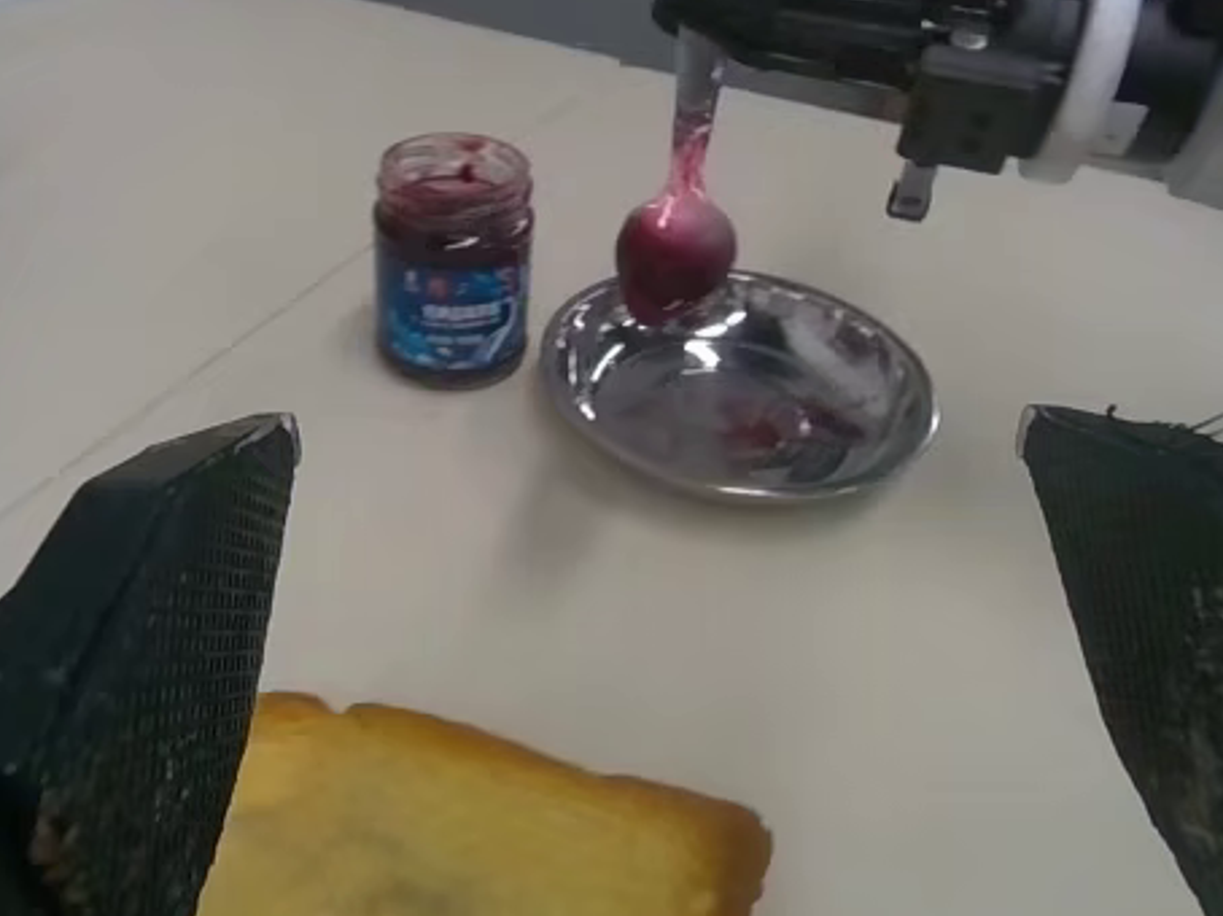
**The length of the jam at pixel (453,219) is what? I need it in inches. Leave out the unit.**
3.4

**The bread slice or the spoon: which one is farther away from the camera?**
spoon

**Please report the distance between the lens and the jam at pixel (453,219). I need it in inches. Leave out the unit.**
13.6

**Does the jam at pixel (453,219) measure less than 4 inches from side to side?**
yep

